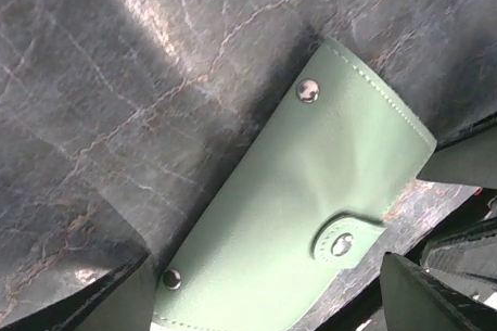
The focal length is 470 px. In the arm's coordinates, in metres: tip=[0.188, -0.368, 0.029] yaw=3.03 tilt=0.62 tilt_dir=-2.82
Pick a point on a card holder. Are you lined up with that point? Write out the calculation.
Card holder: pixel (290, 226)
Going straight down, the gripper lands at: (254, 249)
Offset right in the picture ≈ 0.014 m
Offset up in the picture ≈ 0.005 m
Picture right, in the arm's axes = (cos(yaw), sin(yaw)) = (cos(3.03), sin(3.03)) = (-0.994, 0.111)
Picture up, in the arm's axes = (-sin(yaw), cos(yaw)) = (-0.111, -0.994)
Move = offset right × picture right + offset up × picture up = 0.014 × (-0.994, 0.111) + 0.005 × (-0.111, -0.994) = (-0.014, -0.003) m
Target = tip + move = (0.188, -0.368) + (-0.014, -0.003) = (0.174, -0.371) m
Distance to move = √((-0.014)² + (-0.003)²) = 0.014 m
Lined up (within 0.02 m)? 0.014 < 0.02, so yes
